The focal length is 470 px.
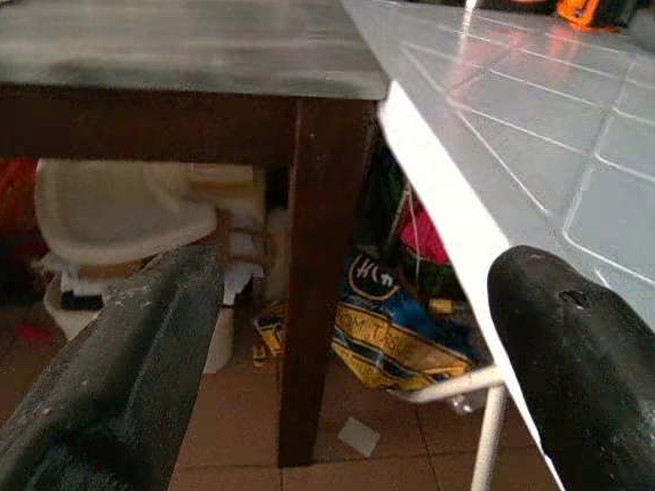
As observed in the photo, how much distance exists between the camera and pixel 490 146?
274 mm

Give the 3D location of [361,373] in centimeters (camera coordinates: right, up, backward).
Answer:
(6.2, -23.1, -82.7)

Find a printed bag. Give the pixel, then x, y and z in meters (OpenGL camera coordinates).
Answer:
(400, 326), at (0.126, -0.139, -0.793)

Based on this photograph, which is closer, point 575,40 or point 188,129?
point 188,129

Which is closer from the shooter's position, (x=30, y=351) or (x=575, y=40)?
(x=575, y=40)

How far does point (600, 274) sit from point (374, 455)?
0.755m

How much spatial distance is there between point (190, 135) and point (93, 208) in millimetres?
582

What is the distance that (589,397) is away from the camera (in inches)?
2.53

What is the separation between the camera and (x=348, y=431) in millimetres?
870

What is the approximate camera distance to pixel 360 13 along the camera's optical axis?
0.544 meters

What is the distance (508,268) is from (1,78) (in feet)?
1.167

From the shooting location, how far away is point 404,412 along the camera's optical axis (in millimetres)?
910

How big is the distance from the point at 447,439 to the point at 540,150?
2.447ft

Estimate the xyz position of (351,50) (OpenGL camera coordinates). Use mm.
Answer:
(21, 167, -395)

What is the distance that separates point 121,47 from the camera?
1.135ft

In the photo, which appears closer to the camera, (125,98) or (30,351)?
(125,98)

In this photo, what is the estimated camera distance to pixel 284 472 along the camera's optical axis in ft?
2.626

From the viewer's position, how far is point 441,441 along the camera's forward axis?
2.863 ft
